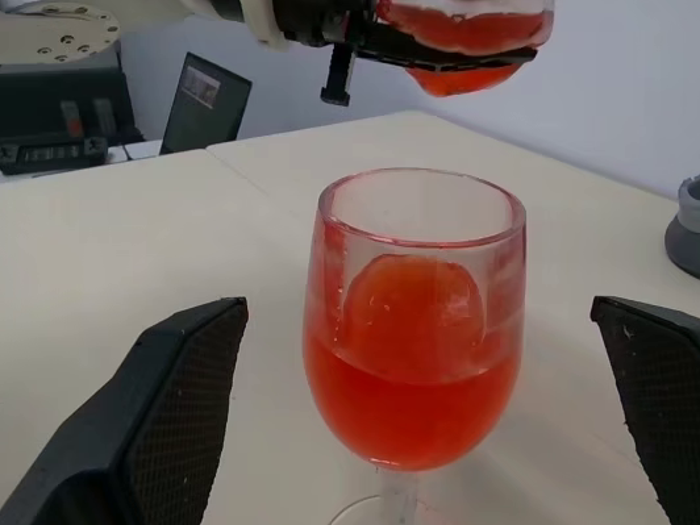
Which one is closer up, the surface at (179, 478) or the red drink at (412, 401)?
the surface at (179, 478)
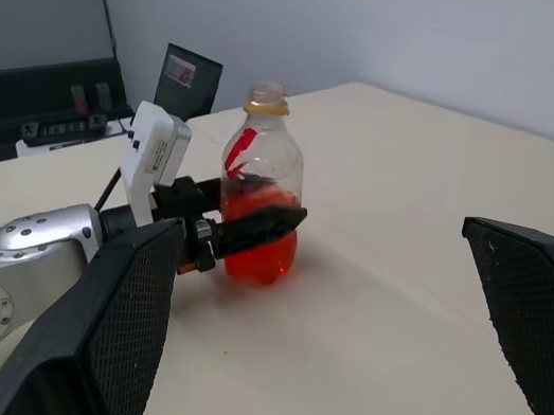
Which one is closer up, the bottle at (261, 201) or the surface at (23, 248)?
the surface at (23, 248)
